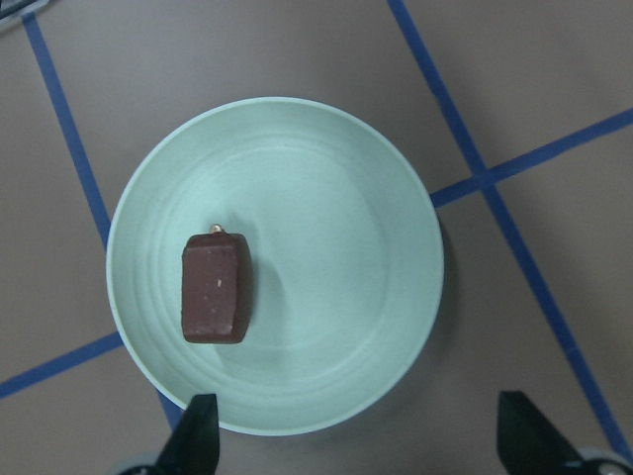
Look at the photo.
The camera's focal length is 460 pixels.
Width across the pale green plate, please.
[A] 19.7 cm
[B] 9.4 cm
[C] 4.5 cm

A

